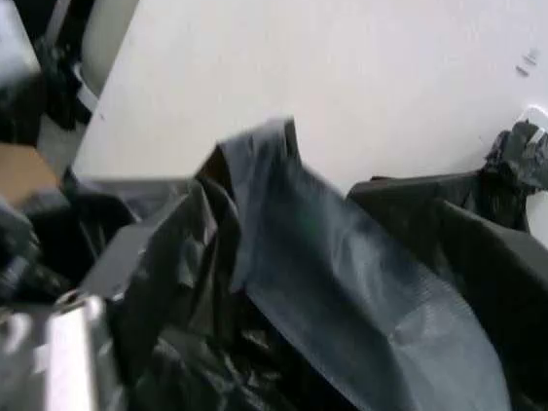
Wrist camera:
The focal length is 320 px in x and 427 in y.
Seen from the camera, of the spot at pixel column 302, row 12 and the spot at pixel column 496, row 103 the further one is the spot at pixel column 302, row 12.
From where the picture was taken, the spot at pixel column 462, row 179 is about 41.4cm away.
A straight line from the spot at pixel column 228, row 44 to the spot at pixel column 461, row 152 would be 43.1cm long.
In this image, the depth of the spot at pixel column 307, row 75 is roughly 54.0cm.
